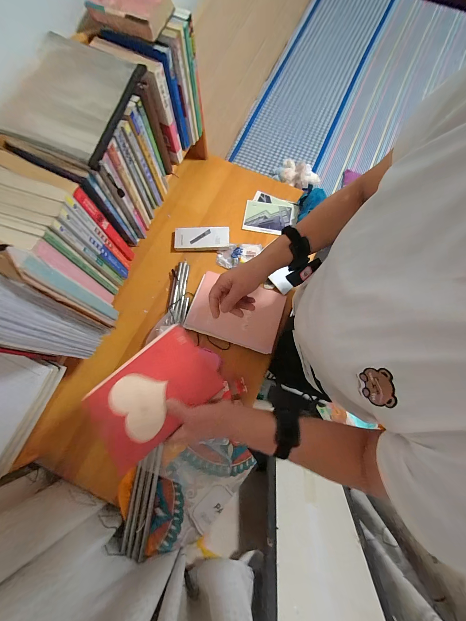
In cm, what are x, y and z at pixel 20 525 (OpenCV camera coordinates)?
(-40.6, 41.3, 46.0)

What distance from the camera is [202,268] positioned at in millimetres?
762

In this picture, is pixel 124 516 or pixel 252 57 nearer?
pixel 124 516

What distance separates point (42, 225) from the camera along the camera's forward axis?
0.371 metres

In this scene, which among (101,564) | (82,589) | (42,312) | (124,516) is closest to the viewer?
(42,312)

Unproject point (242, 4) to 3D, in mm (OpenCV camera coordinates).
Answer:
(36, -1110, 875)

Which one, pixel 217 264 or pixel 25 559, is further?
pixel 217 264

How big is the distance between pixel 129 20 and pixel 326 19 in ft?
5.135

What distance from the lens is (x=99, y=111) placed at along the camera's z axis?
0.437m

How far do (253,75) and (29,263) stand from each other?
1381 millimetres

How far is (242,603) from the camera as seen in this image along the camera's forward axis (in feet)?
1.552

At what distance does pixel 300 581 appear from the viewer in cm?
60.0

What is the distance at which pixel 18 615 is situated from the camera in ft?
1.176

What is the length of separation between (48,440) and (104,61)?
889 millimetres

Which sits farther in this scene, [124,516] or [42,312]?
[124,516]

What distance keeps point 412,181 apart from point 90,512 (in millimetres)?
886

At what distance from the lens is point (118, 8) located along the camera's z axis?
44.2 centimetres

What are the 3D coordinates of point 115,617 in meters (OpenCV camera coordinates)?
(-0.207, 0.541, 0.420)

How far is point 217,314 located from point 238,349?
0.869 ft

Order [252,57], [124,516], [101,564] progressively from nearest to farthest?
1. [101,564]
2. [124,516]
3. [252,57]

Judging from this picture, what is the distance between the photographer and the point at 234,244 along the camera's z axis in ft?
2.495

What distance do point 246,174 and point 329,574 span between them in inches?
48.25

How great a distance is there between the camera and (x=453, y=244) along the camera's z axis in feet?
0.640
